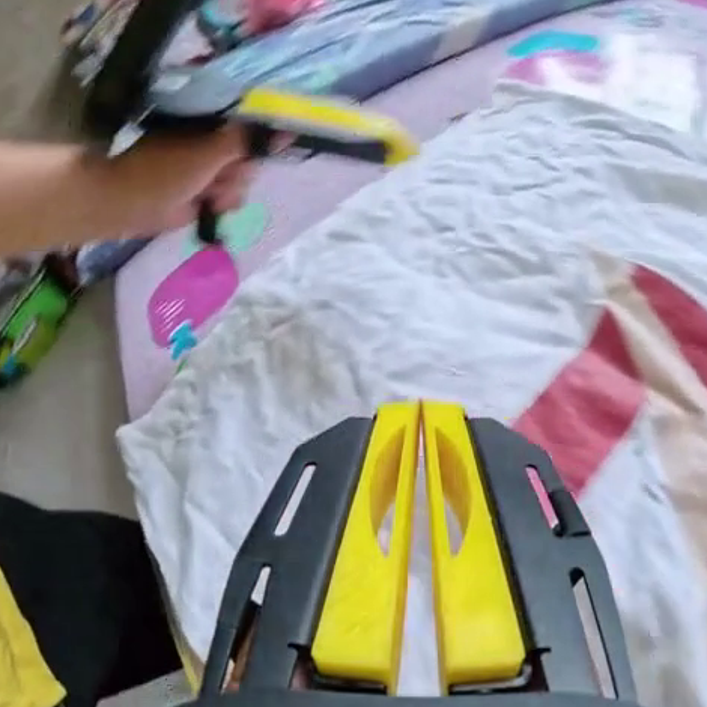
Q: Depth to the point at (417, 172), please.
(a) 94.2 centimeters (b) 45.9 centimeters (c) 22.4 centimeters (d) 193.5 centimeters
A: (b) 45.9 centimeters
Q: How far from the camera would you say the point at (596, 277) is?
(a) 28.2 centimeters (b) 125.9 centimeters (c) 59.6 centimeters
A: (a) 28.2 centimeters
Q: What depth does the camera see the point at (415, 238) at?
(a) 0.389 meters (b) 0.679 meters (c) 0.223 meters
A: (a) 0.389 meters
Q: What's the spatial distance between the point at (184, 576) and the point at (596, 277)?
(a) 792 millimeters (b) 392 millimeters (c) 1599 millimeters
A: (b) 392 millimeters
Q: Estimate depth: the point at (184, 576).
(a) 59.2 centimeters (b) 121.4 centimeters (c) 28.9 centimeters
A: (c) 28.9 centimeters
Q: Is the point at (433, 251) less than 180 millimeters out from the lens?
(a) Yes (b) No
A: (b) No
